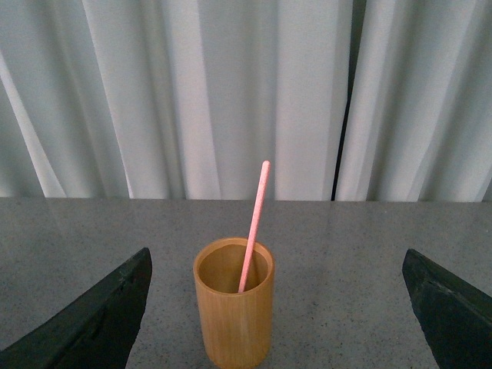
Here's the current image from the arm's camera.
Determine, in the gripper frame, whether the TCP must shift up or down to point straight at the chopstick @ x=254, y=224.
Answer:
down
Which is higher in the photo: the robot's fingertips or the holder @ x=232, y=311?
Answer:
the robot's fingertips
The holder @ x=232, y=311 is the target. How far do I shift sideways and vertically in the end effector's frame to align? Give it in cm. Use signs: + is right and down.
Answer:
(-2.1, 17.1)
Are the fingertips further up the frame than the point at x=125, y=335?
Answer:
yes
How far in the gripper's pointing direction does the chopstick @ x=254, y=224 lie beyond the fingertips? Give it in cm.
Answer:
18.5
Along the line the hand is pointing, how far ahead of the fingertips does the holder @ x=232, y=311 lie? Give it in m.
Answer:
0.112
